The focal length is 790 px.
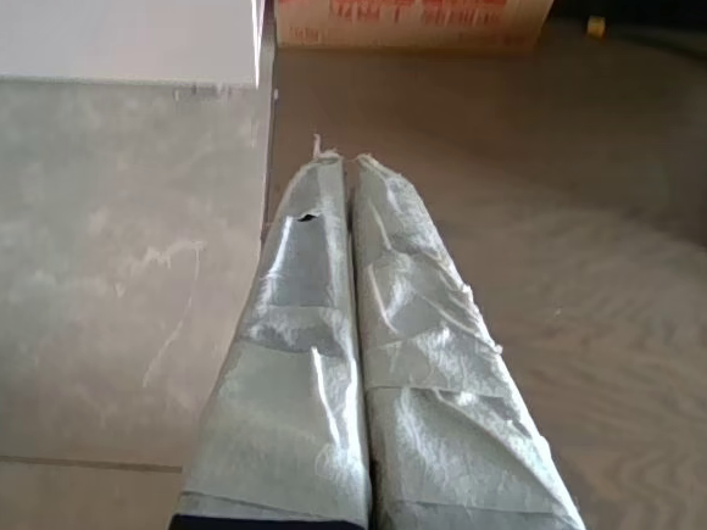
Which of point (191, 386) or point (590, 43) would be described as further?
point (590, 43)

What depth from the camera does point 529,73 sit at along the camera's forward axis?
926 mm

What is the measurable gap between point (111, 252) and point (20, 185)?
0.135 m

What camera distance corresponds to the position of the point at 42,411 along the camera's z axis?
0.710 metres

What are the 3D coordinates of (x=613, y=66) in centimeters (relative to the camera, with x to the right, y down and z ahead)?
(30.7, -23.5, 94.0)

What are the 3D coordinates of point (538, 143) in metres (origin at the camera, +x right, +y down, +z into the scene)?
(0.206, -0.136, 0.886)

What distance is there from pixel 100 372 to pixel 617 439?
1.600ft

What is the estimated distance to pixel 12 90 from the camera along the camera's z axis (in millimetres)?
872

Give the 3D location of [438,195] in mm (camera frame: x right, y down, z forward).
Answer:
(93, -76, 859)

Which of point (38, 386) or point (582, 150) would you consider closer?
point (38, 386)

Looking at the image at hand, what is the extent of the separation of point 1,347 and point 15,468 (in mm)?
118

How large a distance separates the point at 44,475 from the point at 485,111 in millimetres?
601

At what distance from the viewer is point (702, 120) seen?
916 mm

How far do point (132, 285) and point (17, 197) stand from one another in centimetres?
16.8

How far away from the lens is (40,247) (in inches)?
30.83

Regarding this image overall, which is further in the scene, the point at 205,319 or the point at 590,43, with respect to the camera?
the point at 590,43

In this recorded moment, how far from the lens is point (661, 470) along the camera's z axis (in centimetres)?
74.9

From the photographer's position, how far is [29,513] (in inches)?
26.50

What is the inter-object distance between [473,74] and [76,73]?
452 millimetres

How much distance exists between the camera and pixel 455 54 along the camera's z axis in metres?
0.930

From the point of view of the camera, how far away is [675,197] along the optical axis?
870 mm
